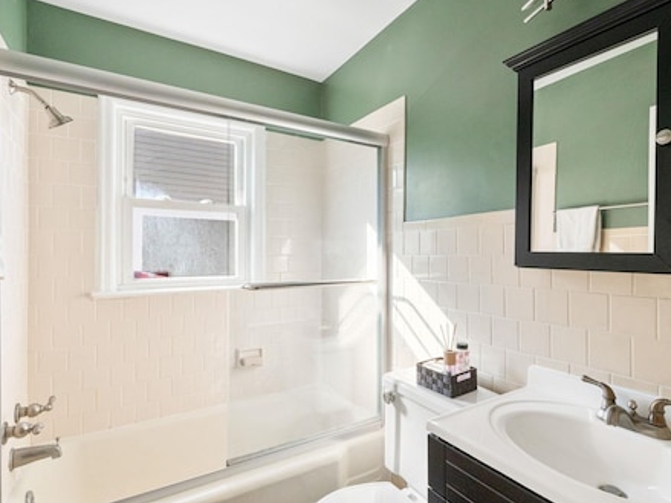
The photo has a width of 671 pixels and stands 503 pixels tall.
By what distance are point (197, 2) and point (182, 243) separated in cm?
123

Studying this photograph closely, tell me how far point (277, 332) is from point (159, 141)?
1289 millimetres

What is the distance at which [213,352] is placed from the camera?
238 centimetres

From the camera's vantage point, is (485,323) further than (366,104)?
No

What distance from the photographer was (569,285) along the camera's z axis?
117 cm

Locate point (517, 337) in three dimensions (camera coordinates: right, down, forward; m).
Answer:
(0.66, 0.31, 1.32)

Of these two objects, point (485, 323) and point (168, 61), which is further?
point (168, 61)

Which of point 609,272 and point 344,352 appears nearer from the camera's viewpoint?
point 609,272

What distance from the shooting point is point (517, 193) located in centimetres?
122

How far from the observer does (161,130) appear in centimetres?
221

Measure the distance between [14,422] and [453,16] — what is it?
237 cm

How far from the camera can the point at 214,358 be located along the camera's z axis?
2.39 meters

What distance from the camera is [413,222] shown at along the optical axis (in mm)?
1829

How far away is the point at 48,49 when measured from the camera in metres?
1.98

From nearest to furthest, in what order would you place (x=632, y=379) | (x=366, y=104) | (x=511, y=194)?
(x=632, y=379)
(x=511, y=194)
(x=366, y=104)

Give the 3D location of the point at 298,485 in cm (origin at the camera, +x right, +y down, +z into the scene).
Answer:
(-15, 101, 159)

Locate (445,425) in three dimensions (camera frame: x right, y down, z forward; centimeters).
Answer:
(30, 48, 99)

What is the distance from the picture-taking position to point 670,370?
3.12ft

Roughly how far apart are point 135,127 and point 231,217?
2.25 feet

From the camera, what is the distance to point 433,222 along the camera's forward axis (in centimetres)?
170

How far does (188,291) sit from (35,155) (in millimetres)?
982

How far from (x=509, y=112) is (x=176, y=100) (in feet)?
4.13

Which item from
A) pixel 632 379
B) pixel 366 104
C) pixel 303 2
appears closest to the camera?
pixel 632 379
